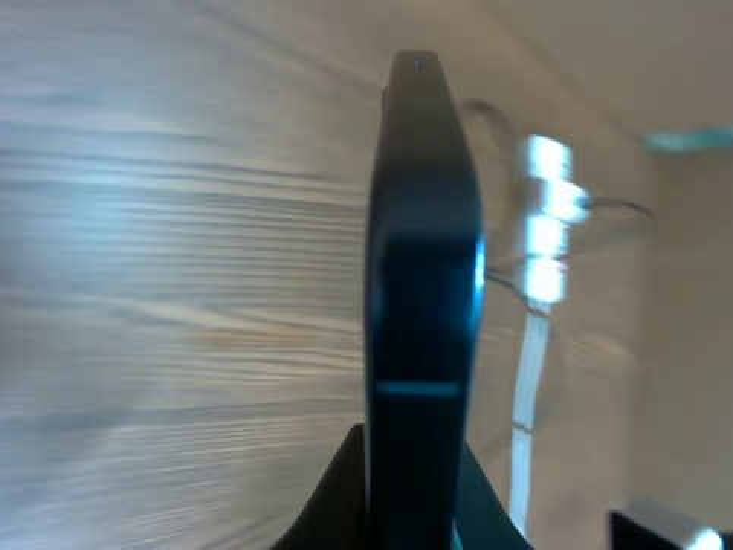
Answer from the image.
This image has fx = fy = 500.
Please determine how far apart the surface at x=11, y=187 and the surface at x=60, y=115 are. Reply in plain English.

0.050 m or so.

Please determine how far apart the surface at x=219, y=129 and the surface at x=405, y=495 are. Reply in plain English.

0.344 m or so.

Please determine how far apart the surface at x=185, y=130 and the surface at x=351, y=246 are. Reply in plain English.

0.167 m or so.

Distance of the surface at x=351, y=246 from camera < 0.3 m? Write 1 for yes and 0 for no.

0

